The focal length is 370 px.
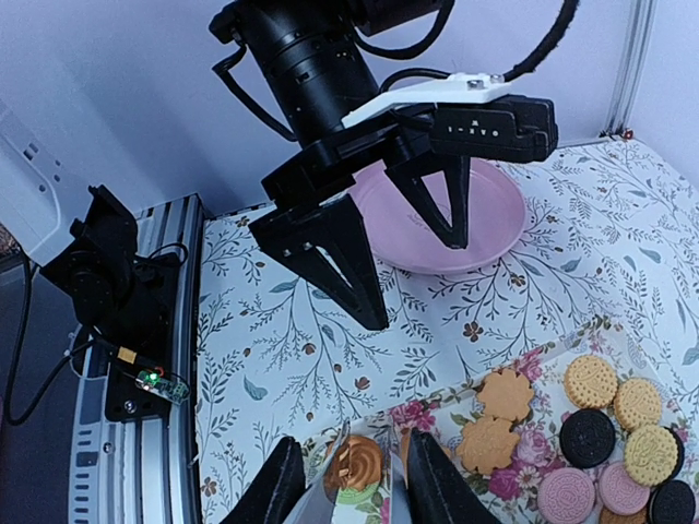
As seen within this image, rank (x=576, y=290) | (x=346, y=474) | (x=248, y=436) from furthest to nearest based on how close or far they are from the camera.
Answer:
(x=576, y=290) > (x=248, y=436) > (x=346, y=474)

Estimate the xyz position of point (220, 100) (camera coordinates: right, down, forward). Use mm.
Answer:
(-161, -196, 411)

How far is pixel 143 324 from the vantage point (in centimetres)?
30.5

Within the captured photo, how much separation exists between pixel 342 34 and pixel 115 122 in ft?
1.196

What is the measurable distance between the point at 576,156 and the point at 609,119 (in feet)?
0.638

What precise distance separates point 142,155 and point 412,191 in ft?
1.234

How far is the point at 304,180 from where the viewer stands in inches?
7.28

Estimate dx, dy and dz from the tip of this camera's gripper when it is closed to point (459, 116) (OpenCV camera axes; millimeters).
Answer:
(43, -111, 46)

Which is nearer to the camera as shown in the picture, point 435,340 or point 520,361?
point 520,361

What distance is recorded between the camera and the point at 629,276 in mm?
317

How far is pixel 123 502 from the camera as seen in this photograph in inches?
8.83

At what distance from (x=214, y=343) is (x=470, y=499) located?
0.308 meters

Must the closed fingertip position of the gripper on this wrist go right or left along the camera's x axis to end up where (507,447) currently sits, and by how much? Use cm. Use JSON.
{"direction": "right", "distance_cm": 10.6}

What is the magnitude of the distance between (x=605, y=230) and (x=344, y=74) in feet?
1.167

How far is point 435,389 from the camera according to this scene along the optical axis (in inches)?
10.89

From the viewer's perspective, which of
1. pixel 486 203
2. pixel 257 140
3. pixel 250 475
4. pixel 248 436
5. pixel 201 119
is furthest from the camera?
pixel 257 140

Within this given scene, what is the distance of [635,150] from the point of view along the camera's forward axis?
465 mm

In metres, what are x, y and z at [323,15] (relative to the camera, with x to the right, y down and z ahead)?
(-0.015, -0.134, 0.174)

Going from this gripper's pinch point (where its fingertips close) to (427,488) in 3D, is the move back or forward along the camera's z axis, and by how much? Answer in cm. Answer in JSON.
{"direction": "back", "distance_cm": 2.1}

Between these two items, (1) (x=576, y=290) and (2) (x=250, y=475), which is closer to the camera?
(2) (x=250, y=475)

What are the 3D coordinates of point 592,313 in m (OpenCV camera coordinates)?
(0.227, 0.050, 0.298)

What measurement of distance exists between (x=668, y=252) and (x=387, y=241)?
1.118 ft

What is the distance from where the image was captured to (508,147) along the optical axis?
0.132 meters

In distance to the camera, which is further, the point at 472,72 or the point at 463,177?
the point at 472,72

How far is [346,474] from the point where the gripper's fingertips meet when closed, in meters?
0.152

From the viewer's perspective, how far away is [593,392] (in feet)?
0.773

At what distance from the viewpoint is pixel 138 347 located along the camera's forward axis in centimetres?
31.1
